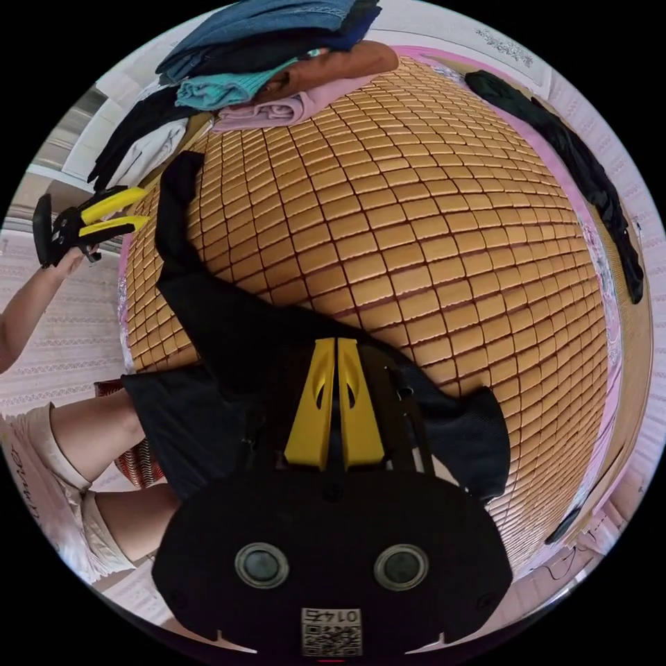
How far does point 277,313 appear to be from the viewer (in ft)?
0.703

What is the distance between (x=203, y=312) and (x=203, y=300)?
17 millimetres

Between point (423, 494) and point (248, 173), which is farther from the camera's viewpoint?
point (248, 173)

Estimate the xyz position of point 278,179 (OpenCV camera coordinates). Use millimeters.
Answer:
(-73, -226, 215)

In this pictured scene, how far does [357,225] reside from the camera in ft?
0.661

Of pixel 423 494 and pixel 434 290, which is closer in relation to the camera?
pixel 423 494

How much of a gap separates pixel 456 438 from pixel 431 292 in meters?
0.175

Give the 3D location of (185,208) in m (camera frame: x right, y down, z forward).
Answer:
(-0.258, -0.234, 0.243)

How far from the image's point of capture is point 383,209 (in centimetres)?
19.5

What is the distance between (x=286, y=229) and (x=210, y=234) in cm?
13.0

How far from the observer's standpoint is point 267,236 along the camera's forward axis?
22.1 cm

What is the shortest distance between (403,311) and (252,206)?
246 millimetres

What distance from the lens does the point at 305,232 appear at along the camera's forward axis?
0.211m

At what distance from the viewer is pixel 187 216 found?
243 millimetres

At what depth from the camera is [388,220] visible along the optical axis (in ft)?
0.641

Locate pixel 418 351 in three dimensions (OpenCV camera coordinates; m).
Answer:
(0.097, 0.013, 0.202)

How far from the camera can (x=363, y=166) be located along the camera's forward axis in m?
0.196

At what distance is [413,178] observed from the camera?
0.614 feet

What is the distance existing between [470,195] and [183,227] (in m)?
0.438

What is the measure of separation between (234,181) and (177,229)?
121mm
